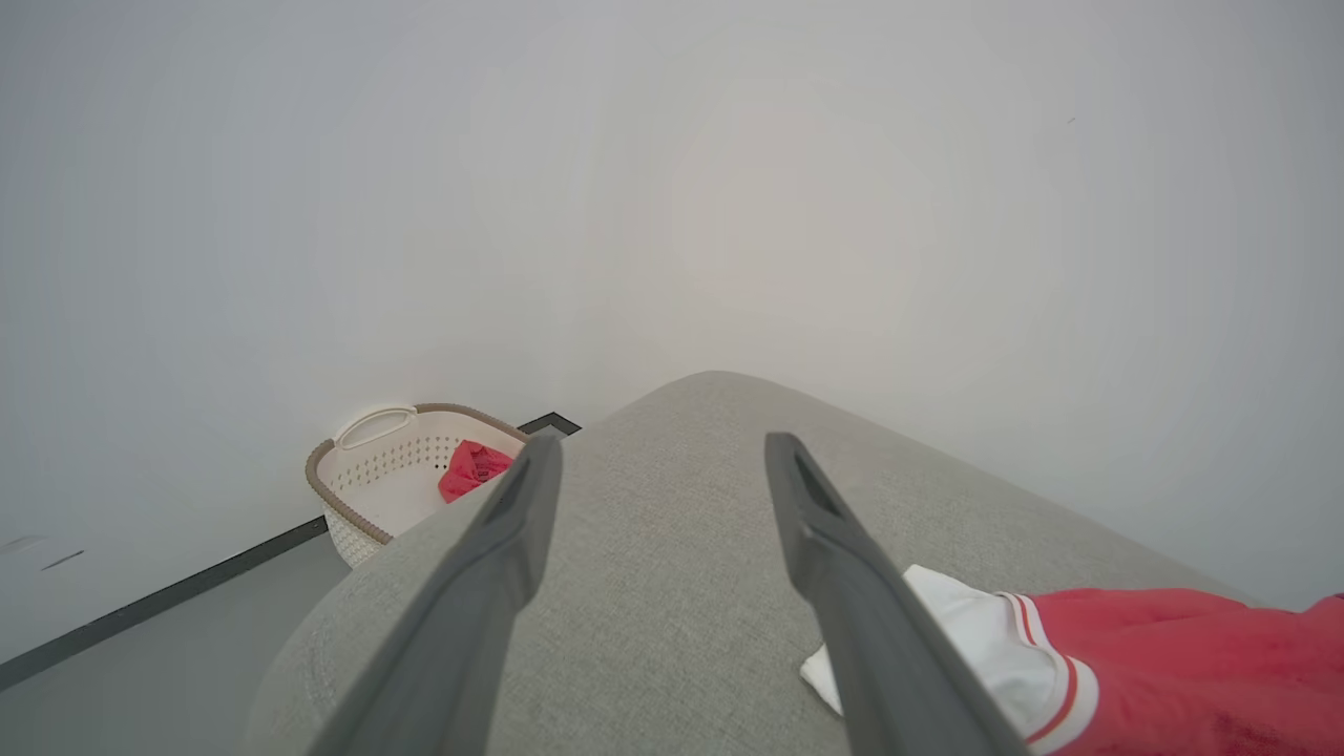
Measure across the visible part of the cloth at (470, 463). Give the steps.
Physical size ~ 8.3 cm
Opposite edges: (438, 483), (495, 449)
Apparent size = sqrt((495 - 438)**2 + (483 - 449)**2) = 66 px
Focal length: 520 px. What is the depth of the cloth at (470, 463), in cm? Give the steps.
Distance from the camera = focal length * physical size / apparent size = 520 * 8.3 / 66 = 65.4 cm
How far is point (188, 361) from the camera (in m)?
0.468
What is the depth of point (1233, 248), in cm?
47.0
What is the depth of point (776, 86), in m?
0.627
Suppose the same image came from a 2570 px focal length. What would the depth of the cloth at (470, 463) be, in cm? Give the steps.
Distance from the camera = focal length * physical size / apparent size = 2570 * 8.3 / 66 = 323.2 cm
